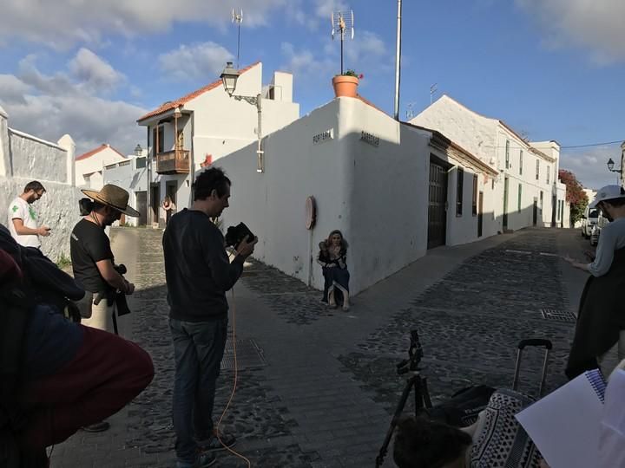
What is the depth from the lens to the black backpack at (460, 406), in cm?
270.9
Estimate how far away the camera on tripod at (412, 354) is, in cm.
291.5
